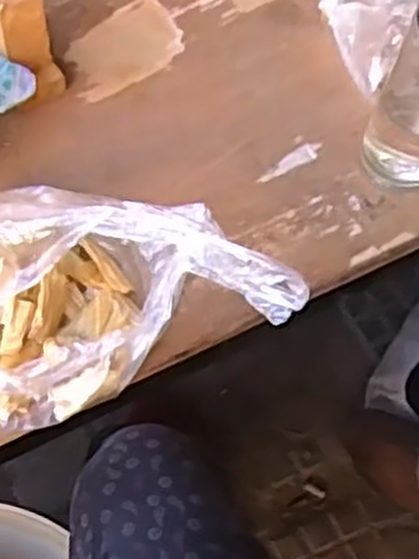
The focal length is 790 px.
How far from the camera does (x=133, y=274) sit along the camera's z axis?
562mm

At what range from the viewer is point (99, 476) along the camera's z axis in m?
0.50

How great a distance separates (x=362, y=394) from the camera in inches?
42.42

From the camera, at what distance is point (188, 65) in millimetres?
716

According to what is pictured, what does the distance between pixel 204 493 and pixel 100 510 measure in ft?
0.22

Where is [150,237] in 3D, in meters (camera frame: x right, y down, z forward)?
(-0.038, -0.027, 0.508)

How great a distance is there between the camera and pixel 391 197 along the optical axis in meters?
0.66

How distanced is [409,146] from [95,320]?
28.1 cm

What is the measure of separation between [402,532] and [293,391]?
0.710 ft

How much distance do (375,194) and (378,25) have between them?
0.475 ft

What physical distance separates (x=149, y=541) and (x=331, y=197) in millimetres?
320

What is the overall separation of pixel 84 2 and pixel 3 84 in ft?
0.52

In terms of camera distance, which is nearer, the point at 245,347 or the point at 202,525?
the point at 202,525

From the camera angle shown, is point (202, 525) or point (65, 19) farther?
point (65, 19)

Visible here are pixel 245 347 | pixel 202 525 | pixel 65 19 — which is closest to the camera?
pixel 202 525

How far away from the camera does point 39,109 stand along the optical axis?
2.197ft

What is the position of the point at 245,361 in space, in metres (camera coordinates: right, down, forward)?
(0.045, 0.109, 1.045)

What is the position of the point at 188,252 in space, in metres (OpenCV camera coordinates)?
(-0.014, -0.017, 0.502)

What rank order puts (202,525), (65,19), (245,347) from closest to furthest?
1. (202,525)
2. (65,19)
3. (245,347)

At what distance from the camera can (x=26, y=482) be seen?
0.93 m

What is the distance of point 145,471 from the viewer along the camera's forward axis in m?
0.49

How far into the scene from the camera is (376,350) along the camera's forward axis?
111.3 centimetres
